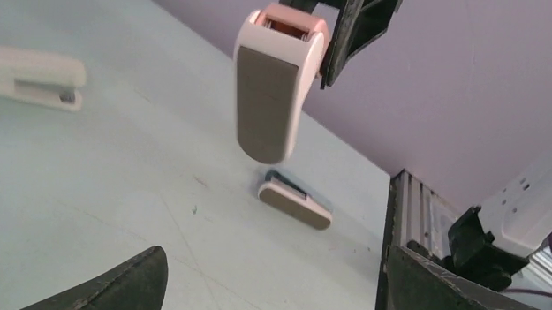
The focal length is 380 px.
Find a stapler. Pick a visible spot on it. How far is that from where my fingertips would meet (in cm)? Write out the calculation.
Where the fingertips would meet: pixel (276, 253), depth: about 14.9 cm
Stapler: pixel (37, 78), depth: about 37.2 cm
Ahead = object depth - fingertip depth = 37.2 - 14.9 = 22.3 cm
Right of the fingertips: about -23.8 cm
Down from the fingertips: about -14.6 cm
Total distance = sqrt(ahead^2 + right^2 + down^2) = sqrt(22.3^2 + (-23.8)^2 + (-14.6)^2) = 35.7 cm
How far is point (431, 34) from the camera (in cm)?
62.4
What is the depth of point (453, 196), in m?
0.782
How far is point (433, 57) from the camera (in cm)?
64.3
